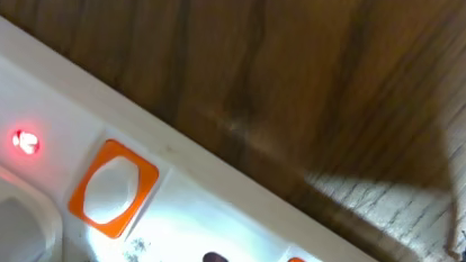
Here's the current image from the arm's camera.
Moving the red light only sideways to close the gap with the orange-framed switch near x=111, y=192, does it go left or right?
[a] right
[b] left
[a]
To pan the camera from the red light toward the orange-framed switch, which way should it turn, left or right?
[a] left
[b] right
[b]
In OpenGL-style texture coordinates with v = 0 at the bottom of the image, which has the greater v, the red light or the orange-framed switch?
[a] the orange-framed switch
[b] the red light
[b]
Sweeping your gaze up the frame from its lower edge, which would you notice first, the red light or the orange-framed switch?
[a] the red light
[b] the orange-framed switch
[b]
